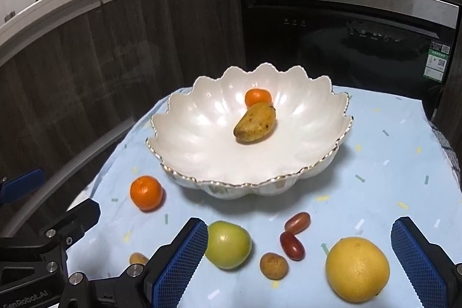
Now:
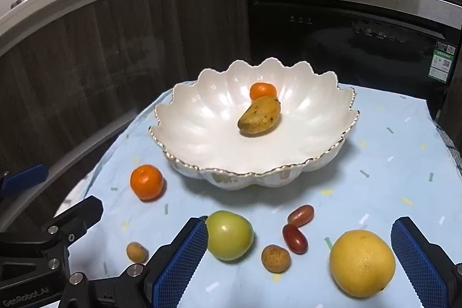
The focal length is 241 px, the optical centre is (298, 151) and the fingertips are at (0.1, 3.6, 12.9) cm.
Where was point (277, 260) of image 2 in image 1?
[275, 267]
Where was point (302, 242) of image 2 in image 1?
[299, 249]
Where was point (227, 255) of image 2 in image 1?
[227, 263]
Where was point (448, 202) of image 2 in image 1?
[444, 204]
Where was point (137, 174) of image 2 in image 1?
[136, 186]
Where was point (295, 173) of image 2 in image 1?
[290, 182]
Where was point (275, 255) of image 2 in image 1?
[273, 263]
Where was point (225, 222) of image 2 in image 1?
[224, 232]
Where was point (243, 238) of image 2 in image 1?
[241, 247]
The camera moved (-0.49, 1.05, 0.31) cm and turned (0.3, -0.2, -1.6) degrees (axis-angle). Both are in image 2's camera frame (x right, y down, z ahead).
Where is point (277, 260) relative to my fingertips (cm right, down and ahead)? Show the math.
In image 1: (275, 267)
Lens distortion: too large to triangulate
Depth by eye ≈ 19.6 cm
Right of the camera ≈ -1.9 cm
Down from the camera ≈ 9.6 cm
From the fingertips = (right, down, depth) - fingertips = (-1.9, 9.6, 19.6) - (0.1, 3.6, 12.9) = (-2.0, 6.0, 6.7) cm
Between the fingers? no
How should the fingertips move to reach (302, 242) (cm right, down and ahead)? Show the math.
In image 1: (299, 249)
Lens distortion: small
Without the rotation = (299, 249) rotated by (-0.3, 0.2, 1.6) degrees = (297, 250)
Disparity in y = 250 - 242 = 8 px, too small to triangulate
Depth by eye ≈ 21.7 cm
Right of the camera ≈ 0.3 cm
Down from the camera ≈ 8.6 cm
From the fingertips = (right, down, depth) - fingertips = (0.3, 8.6, 21.7) - (0.1, 3.6, 12.9) = (0.2, 5.0, 8.8) cm
Between the fingers? no
